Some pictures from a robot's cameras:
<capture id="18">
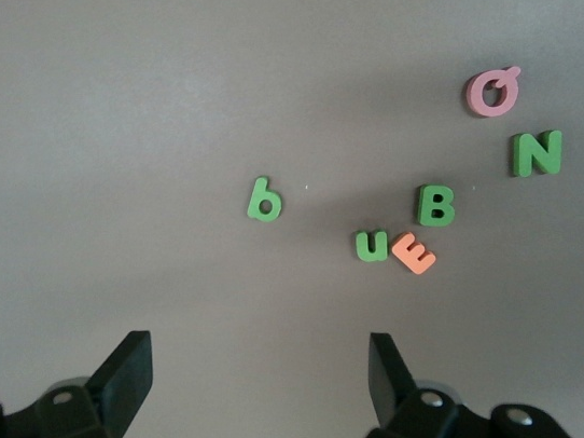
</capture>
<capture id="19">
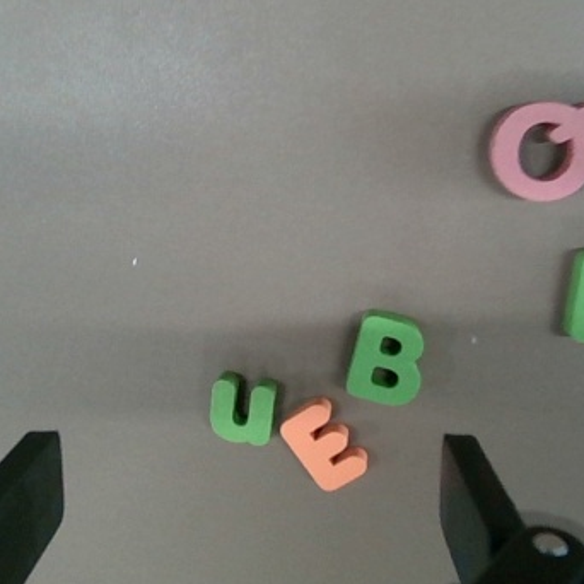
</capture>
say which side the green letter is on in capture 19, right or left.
right
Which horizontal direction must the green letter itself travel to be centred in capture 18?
left
